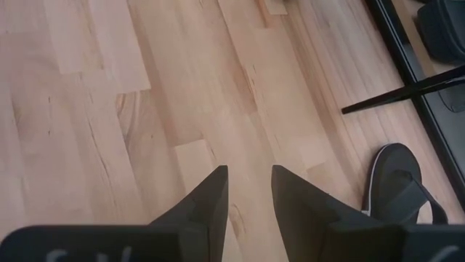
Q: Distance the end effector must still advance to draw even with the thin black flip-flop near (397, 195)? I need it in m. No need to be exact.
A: 0.19 m more.
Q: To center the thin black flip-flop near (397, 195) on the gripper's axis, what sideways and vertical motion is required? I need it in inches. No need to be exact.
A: Shift 9 in right and 6 in down.
